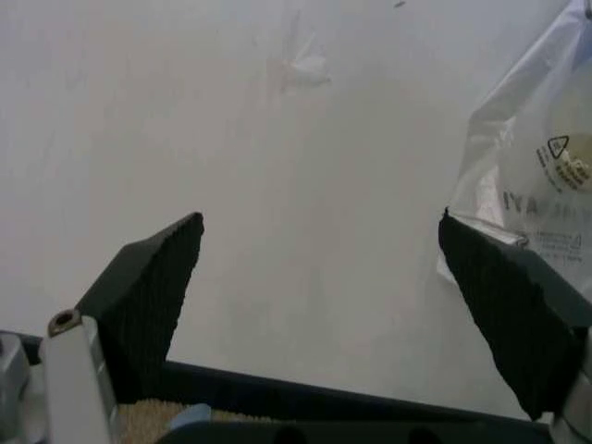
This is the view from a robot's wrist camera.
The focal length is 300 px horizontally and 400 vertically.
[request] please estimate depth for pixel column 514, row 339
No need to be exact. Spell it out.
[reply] eight centimetres
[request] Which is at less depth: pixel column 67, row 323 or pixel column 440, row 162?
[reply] pixel column 67, row 323
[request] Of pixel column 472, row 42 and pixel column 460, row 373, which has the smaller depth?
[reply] pixel column 472, row 42
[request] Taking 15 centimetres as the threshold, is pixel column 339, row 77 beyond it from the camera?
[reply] yep
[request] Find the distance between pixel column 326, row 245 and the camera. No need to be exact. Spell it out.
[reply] forty centimetres
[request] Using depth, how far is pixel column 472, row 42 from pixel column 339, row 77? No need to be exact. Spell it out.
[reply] sixteen centimetres
